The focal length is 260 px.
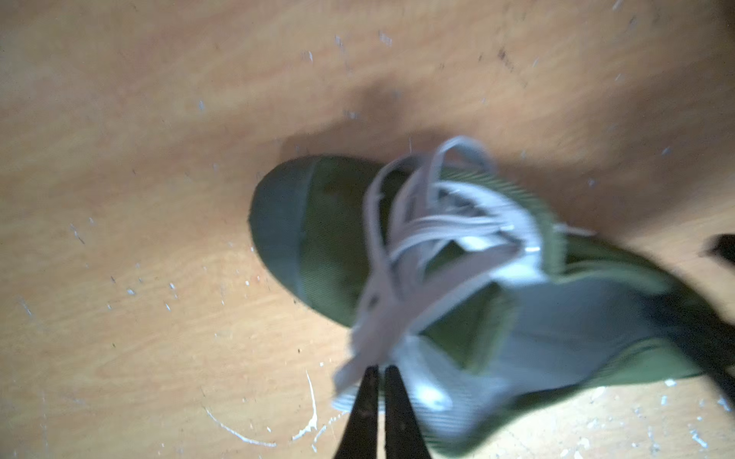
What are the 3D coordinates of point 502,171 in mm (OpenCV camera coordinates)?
(87, -38, 174)

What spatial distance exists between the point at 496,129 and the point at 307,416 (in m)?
0.247

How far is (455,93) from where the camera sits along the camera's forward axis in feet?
0.561

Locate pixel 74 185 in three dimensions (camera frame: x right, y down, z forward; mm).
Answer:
(-234, -33, 201)

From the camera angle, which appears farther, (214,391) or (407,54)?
(214,391)

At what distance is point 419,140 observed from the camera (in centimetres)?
17.6

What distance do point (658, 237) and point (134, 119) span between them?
0.377m

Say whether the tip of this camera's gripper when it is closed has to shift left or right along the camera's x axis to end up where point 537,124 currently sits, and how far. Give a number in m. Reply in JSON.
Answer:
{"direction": "right", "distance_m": 0.107}

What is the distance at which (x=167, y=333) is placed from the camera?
209 millimetres

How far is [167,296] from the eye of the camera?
20.5cm

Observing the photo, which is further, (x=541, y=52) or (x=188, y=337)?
(x=188, y=337)

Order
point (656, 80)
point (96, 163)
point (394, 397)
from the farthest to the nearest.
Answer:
1. point (96, 163)
2. point (656, 80)
3. point (394, 397)

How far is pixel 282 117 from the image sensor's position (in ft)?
0.597

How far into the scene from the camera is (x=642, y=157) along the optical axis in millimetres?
166

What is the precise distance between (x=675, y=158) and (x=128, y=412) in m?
0.451

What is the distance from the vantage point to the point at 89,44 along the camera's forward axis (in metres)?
0.188

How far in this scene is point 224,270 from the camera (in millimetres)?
198

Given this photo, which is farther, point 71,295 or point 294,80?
point 71,295

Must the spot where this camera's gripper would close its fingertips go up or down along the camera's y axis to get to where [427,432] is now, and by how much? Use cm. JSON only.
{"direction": "down", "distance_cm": 3.5}

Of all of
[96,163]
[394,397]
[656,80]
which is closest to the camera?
[394,397]

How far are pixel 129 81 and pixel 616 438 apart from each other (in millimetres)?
436

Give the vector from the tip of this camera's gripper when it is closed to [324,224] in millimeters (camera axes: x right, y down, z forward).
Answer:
(-29, -54, 55)

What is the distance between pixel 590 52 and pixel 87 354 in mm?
433

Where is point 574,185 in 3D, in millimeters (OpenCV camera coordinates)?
(133, -29, 171)

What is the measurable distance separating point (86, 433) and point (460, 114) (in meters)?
0.397

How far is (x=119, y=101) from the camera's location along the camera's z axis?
190 millimetres

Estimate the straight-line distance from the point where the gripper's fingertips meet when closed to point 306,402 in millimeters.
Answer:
146
